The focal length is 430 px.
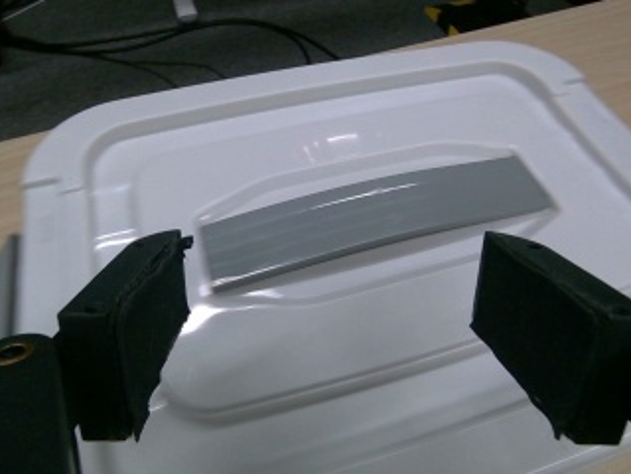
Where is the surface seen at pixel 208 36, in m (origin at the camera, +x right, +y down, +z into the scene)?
(-0.383, -0.712, 1.500)

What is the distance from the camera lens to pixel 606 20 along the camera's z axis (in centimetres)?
49.1

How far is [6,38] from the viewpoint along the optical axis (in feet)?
4.689

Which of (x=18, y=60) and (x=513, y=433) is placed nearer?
(x=513, y=433)

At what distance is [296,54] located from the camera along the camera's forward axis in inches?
58.16

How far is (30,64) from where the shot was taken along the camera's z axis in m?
1.363

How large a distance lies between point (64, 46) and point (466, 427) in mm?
1699

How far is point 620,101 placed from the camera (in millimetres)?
413

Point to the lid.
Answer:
[320,109]

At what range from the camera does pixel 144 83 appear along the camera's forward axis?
4.393ft

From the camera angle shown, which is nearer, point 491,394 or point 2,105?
point 491,394

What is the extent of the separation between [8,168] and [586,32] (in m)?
0.580

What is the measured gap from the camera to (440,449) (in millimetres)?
233

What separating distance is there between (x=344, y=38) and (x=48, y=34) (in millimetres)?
1054

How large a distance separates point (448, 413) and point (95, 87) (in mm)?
1440

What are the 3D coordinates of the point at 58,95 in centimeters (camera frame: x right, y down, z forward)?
(-80.0, -43.9, 128.3)

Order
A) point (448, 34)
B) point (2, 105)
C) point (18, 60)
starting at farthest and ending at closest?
point (448, 34) → point (18, 60) → point (2, 105)

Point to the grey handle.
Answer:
(379, 216)

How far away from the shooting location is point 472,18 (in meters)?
1.624
